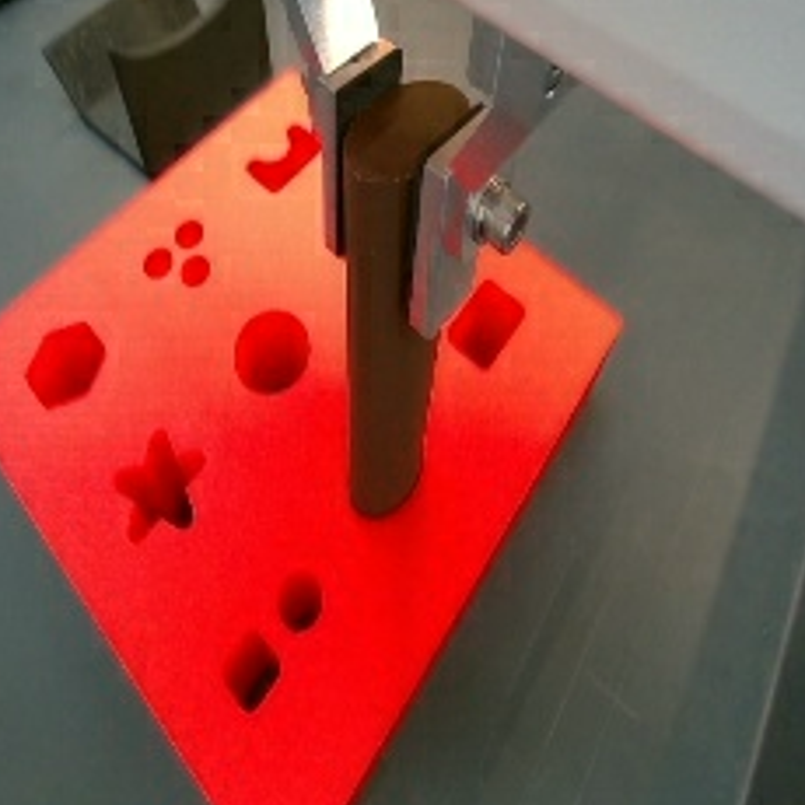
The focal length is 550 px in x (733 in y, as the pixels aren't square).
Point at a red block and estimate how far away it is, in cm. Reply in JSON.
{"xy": [278, 635], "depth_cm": 20.0}
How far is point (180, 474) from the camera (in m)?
0.238
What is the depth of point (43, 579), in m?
0.257
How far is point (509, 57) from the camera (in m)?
0.093
